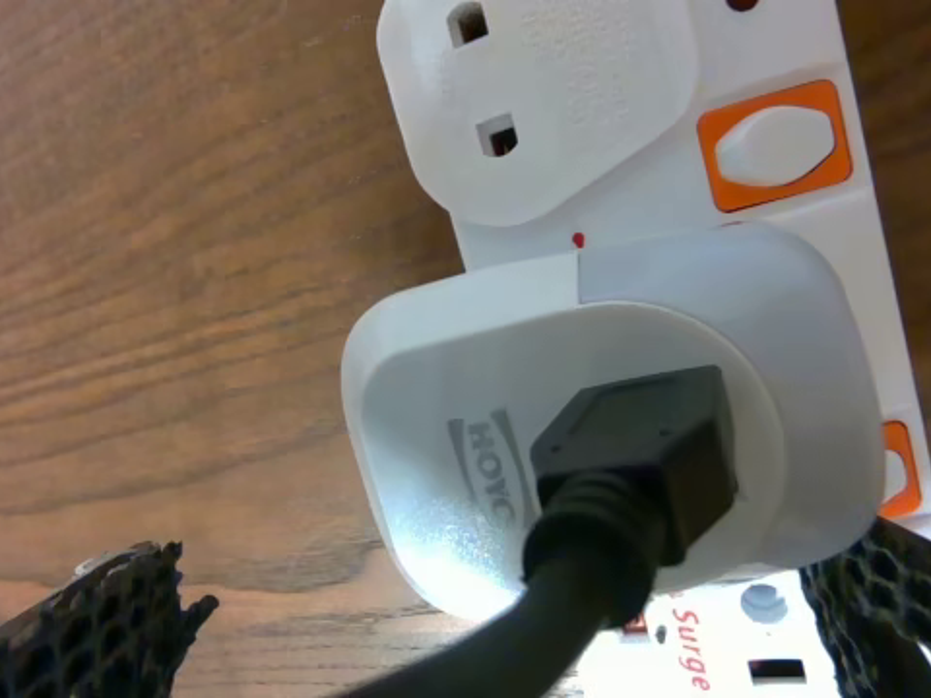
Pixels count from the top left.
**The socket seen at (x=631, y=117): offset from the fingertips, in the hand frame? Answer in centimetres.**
Roughly 2.5 cm to the right, 6.3 cm up and 2.9 cm forward.

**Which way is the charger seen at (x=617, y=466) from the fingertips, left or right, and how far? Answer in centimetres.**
1.1 cm to the right, roughly.

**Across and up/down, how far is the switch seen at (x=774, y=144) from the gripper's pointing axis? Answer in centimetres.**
To line the gripper up with the switch seen at (x=774, y=144) in its own frame, it should move 4.6 cm to the right and 6.0 cm up.

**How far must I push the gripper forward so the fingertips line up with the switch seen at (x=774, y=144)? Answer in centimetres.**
2.6 cm forward.

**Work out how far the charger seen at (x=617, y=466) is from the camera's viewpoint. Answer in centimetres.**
Around 4.4 cm.

